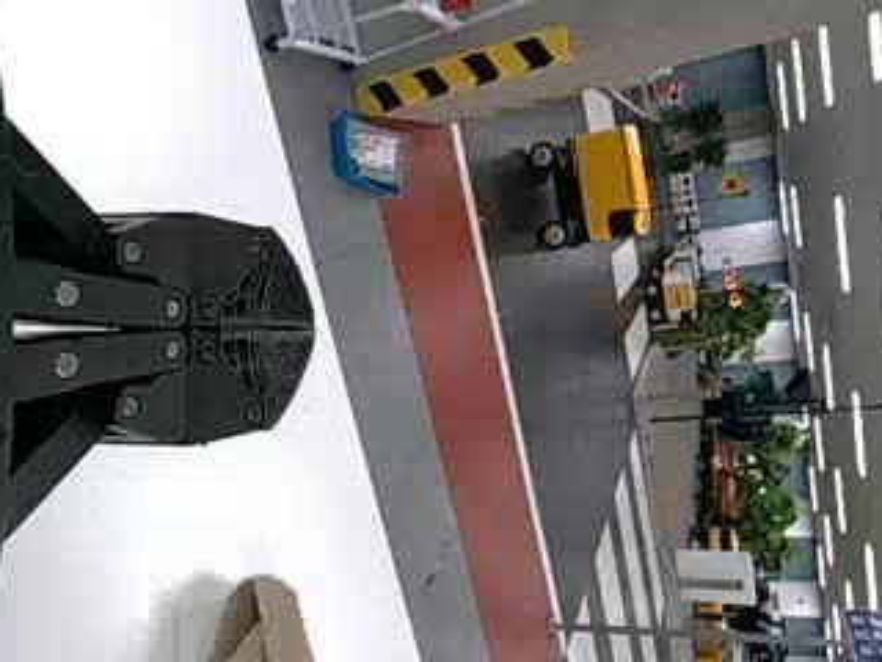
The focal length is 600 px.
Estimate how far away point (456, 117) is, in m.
2.680
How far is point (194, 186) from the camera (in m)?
0.470
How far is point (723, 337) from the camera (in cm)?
867.7
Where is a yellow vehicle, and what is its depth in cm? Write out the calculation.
Location: (596, 169)
Edge pixels: (579, 137), (598, 240)
Apparent size = sqrt((598 - 579)**2 + (240 - 137)**2) = 105 px
Real size ~ 69.1 cm
Depth = focal length * real size / apparent size = 600 * 69.1 / 105 = 394.9 cm
